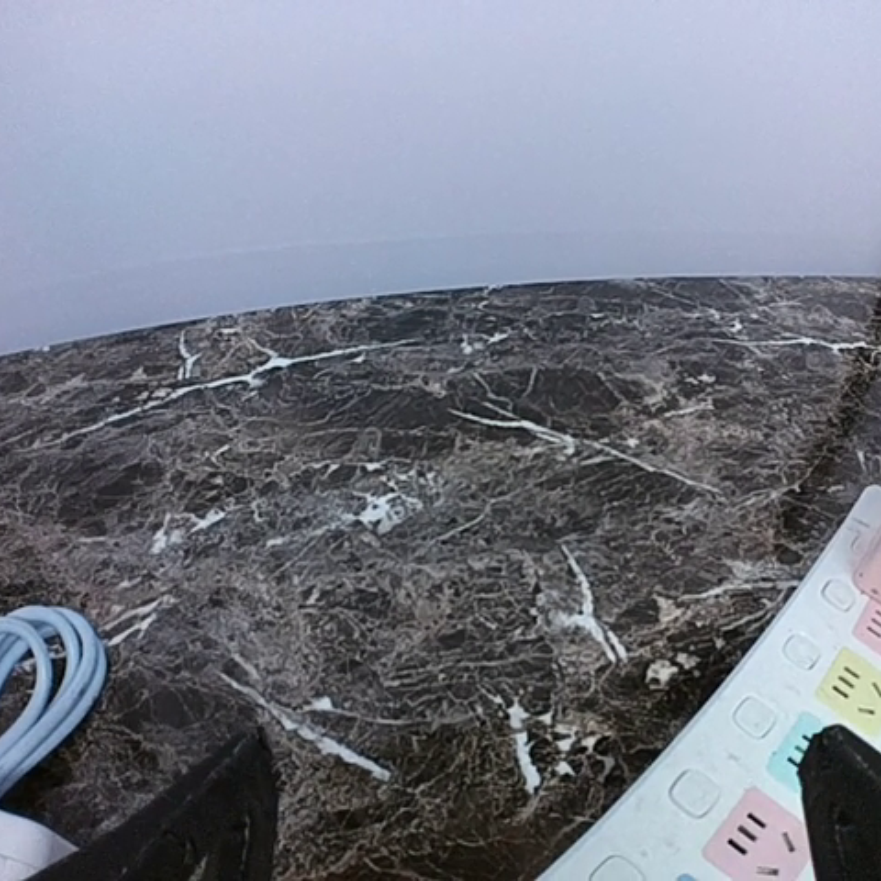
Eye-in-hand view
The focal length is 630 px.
[request] If I widen the canvas only on the side opposite where the white power strip near (714, 812) lies relative to the gripper, do I extend the left or right edge?
[reply] left
[request] Which side of the marble near (457, 540), right or left from the camera's view, is farther from the white power strip near (714, 812) for a hand to reach in?
[reply] left
[request] Suppose you list the objects from nearest to farthest relative to the camera. Is the marble near (457, 540) listed earlier than the white power strip near (714, 812)?
[reply] no
[request] If depth keying removed only the more distant of the marble near (457, 540) and the white power strip near (714, 812), would the white power strip near (714, 812) stay in the picture?
[reply] yes
